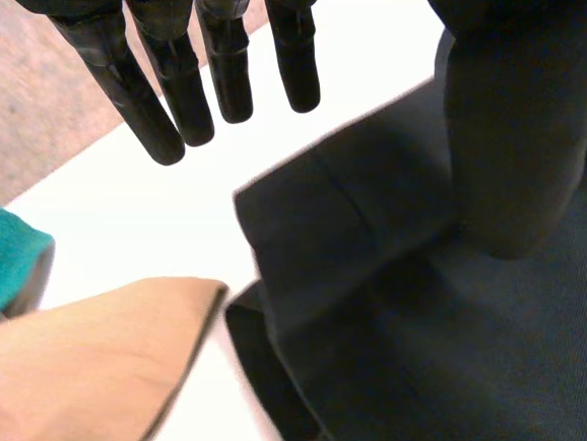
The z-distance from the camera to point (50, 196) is 532 mm.
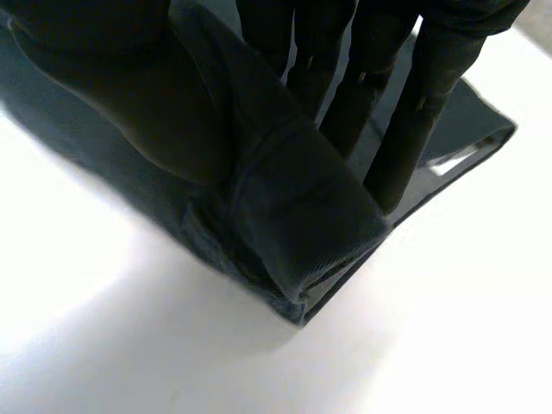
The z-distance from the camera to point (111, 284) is 182 mm.
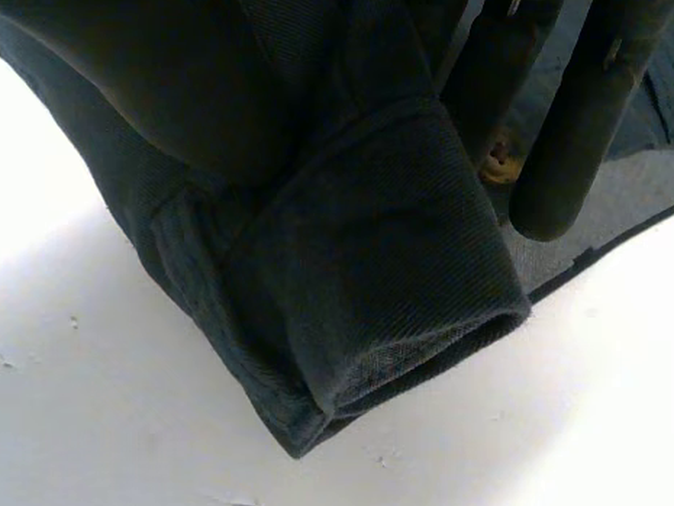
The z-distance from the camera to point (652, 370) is 193 mm.
